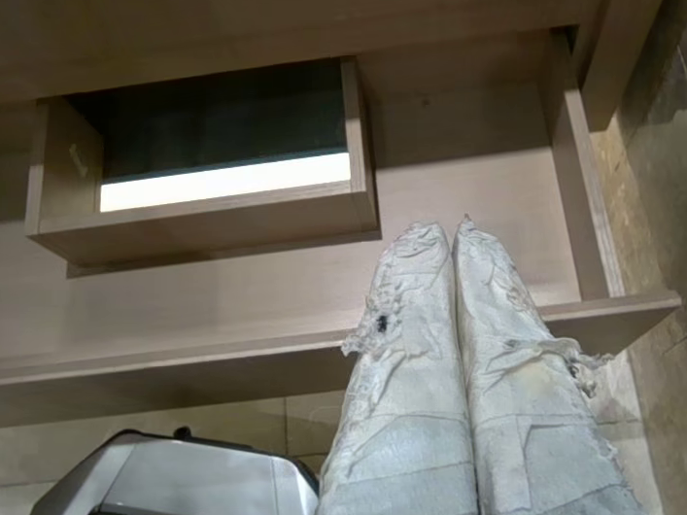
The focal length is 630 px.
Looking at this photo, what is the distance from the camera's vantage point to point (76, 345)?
855 millimetres

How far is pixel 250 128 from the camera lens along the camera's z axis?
97.7cm

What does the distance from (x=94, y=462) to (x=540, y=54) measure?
0.78 meters

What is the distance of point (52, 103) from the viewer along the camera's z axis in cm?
85.5

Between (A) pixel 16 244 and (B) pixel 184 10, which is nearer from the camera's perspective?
(B) pixel 184 10

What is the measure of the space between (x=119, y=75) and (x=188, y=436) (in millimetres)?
477

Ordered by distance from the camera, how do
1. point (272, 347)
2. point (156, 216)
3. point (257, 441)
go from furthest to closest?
point (257, 441) > point (156, 216) > point (272, 347)

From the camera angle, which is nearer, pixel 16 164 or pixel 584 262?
pixel 584 262

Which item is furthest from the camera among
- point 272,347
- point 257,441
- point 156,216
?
point 257,441

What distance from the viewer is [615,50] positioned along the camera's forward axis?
739 millimetres

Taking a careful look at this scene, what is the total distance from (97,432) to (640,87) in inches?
39.23

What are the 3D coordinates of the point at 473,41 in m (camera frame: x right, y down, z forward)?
(0.166, -0.271, 0.785)

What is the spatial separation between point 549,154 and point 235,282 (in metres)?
0.46

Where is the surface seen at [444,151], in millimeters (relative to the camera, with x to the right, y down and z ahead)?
(143, -147, 868)

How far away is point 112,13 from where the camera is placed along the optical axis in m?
0.66

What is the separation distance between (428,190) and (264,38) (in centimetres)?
29.2

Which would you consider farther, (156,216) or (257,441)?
(257,441)

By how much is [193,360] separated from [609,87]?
630 mm

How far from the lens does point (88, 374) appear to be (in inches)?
24.59

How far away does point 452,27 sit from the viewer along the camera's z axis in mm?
706

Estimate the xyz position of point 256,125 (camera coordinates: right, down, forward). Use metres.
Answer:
(-0.130, -0.199, 0.977)

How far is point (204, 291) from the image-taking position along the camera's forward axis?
2.798ft

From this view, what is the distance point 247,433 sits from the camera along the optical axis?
1.03 meters
